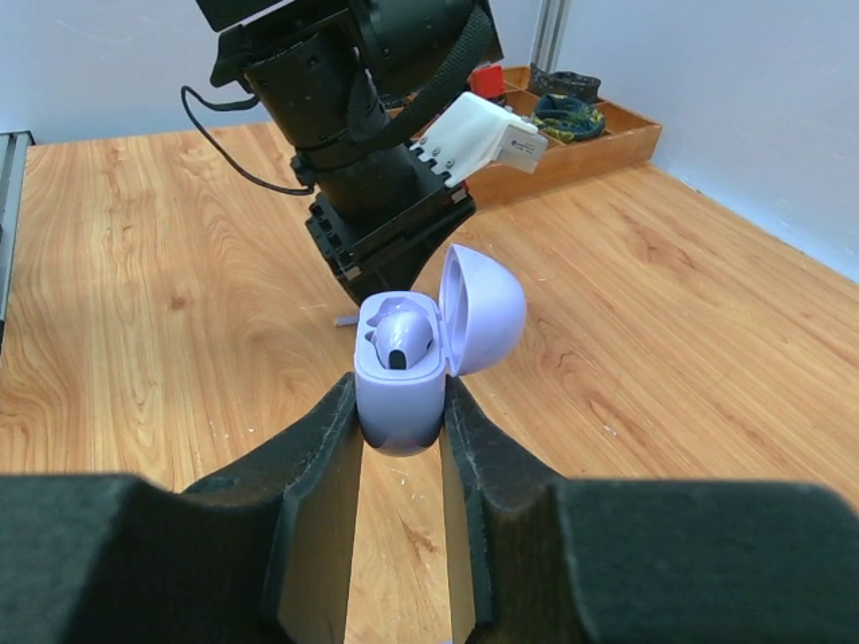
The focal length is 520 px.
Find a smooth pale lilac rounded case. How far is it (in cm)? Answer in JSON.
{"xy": [475, 318], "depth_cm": 10.7}
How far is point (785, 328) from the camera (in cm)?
44.1
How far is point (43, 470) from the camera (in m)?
0.29
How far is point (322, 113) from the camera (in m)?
0.26
